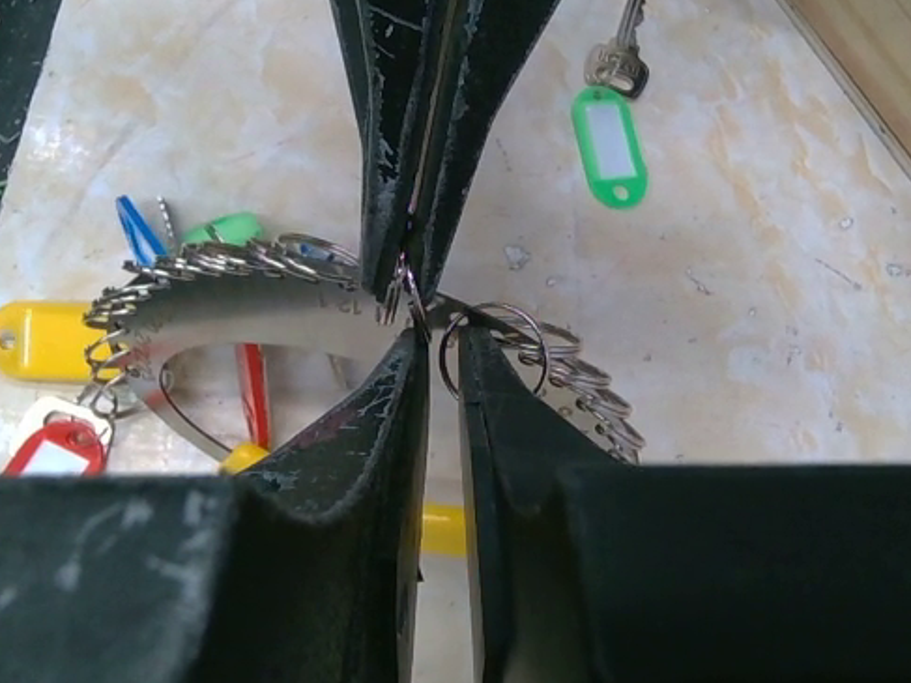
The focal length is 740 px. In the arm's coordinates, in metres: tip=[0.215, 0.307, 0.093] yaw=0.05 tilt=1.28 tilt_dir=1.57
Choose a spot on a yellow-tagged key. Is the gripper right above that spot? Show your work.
Yellow-tagged key: pixel (36, 341)
Where the gripper would land: (444, 349)
Gap right in the picture ≈ -0.104 m
Gap up in the picture ≈ 0.014 m
Picture right, in the arm's axes = (cos(yaw), sin(yaw)) = (cos(0.05), sin(0.05)) = (0.999, 0.050)
Picture up, in the arm's axes = (-sin(yaw), cos(yaw)) = (-0.050, 0.999)
Move = gap right × picture right + gap up × picture up = -0.104 × (0.999, 0.050) + 0.014 × (-0.050, 0.999) = (-0.105, 0.009) m
New position = tip + move = (0.215, 0.307) + (-0.105, 0.009) = (0.110, 0.316) m
Length of the move = √((-0.105)² + 0.009²) = 0.105 m
Lined up (within 0.02 m)? 0.105 ≥ 0.02, so no
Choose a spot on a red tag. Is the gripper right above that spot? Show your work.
Red tag: pixel (60, 450)
Where the gripper would land: (444, 349)
Gap right in the picture ≈ -0.094 m
Gap up in the picture ≈ -0.014 m
Picture right, in the arm's axes = (cos(yaw), sin(yaw)) = (cos(0.05), sin(0.05)) = (0.999, 0.050)
Picture up, in the arm's axes = (-sin(yaw), cos(yaw)) = (-0.050, 0.999)
Move = gap right × picture right + gap up × picture up = -0.094 × (0.999, 0.050) + (-0.014) × (-0.050, 0.999) = (-0.093, -0.019) m
New position = tip + move = (0.215, 0.307) + (-0.093, -0.019) = (0.122, 0.288) m
Length of the move = √((-0.093)² + (-0.019)²) = 0.095 m
Lined up (within 0.02 m)? 0.095 ≥ 0.02, so no
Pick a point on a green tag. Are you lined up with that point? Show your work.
Green tag: pixel (612, 163)
Where the gripper would land: (444, 349)
Gap right in the picture ≈ 0.073 m
Gap up in the picture ≈ 0.091 m
Picture right, in the arm's axes = (cos(yaw), sin(yaw)) = (cos(0.05), sin(0.05)) = (0.999, 0.050)
Picture up, in the arm's axes = (-sin(yaw), cos(yaw)) = (-0.050, 0.999)
Move = gap right × picture right + gap up × picture up = 0.073 × (0.999, 0.050) + 0.091 × (-0.050, 0.999) = (0.068, 0.095) m
New position = tip + move = (0.215, 0.307) + (0.068, 0.095) = (0.283, 0.402) m
Length of the move = √(0.068² + 0.095²) = 0.117 m
Lined up (within 0.02 m)? 0.117 ≥ 0.02, so no
